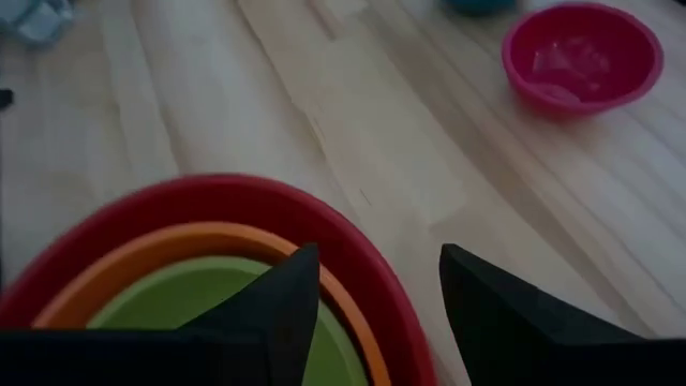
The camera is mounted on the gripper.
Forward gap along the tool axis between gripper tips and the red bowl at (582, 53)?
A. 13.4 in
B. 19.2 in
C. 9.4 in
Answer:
C. 9.4 in
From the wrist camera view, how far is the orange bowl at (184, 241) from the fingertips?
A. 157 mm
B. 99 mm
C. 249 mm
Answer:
A. 157 mm
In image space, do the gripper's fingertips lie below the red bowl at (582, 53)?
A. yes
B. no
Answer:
A. yes
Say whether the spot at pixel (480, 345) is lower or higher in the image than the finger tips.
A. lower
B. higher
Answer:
A. lower
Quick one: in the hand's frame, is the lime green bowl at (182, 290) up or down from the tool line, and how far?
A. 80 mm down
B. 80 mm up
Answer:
A. 80 mm down
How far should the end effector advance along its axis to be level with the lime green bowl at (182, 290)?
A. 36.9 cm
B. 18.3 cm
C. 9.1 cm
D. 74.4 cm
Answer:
C. 9.1 cm
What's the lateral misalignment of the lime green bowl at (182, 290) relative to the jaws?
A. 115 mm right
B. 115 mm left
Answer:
B. 115 mm left
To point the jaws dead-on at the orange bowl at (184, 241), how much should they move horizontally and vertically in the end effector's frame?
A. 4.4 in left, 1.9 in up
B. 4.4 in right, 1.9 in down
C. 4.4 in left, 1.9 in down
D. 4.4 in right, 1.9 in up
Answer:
C. 4.4 in left, 1.9 in down
